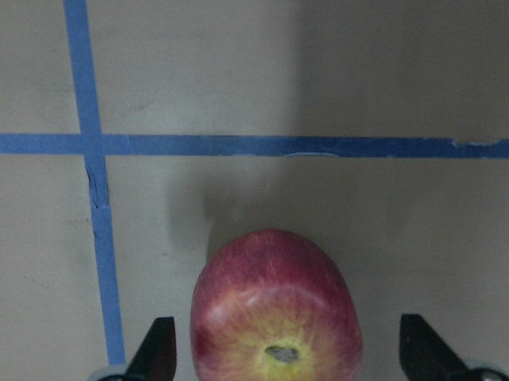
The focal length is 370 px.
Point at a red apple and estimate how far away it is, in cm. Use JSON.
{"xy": [274, 317], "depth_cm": 13.4}
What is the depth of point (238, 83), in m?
0.17
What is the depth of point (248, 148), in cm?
17.6
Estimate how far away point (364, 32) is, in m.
0.16
